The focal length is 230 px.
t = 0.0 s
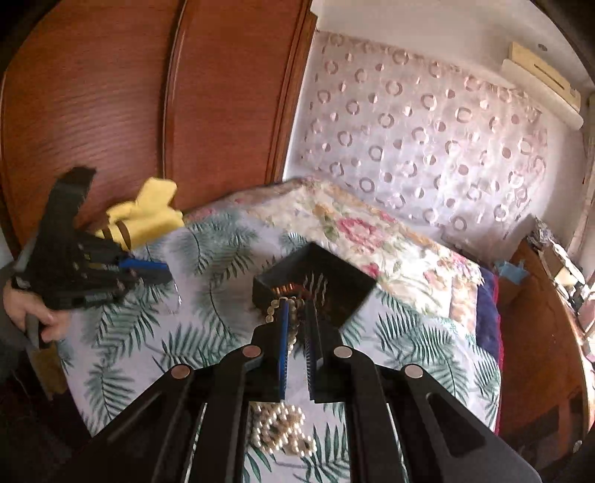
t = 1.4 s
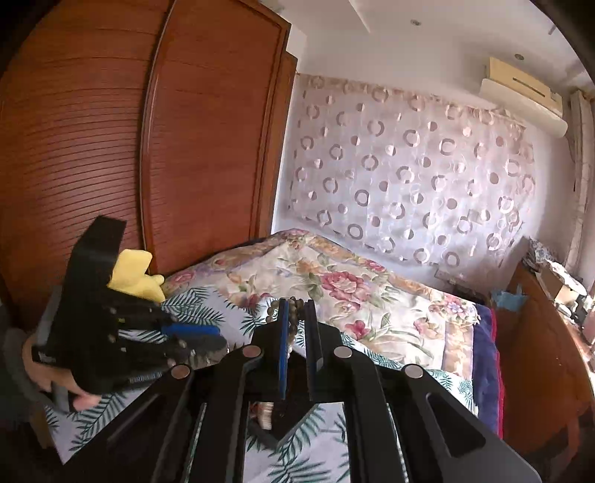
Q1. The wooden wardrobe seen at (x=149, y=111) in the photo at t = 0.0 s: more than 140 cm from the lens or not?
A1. no

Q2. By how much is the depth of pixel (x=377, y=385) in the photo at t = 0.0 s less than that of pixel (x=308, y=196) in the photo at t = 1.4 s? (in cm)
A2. 215.8

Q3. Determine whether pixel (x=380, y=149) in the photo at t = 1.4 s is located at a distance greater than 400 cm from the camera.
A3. no

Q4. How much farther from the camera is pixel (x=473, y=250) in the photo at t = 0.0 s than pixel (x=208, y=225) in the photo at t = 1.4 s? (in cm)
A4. 51.2

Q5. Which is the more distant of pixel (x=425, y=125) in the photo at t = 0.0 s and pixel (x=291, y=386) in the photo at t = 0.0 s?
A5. pixel (x=425, y=125) in the photo at t = 0.0 s

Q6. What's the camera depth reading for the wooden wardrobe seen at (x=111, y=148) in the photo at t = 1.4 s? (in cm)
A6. 56.0

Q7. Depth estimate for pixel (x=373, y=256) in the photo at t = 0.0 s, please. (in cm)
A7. 96.9

